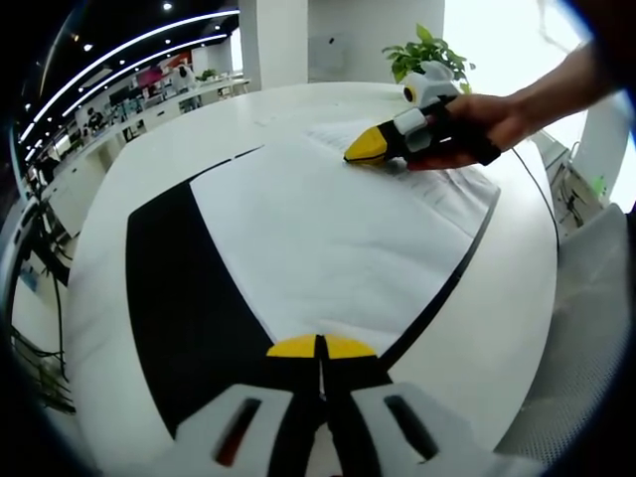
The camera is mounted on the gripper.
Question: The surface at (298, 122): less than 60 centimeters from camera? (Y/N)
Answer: Y

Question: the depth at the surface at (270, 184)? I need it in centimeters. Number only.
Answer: 22.6

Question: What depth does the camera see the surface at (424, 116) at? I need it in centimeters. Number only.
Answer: 17.8

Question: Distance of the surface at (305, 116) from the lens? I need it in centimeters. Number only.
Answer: 41.9

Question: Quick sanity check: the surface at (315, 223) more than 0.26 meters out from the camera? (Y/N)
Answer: N

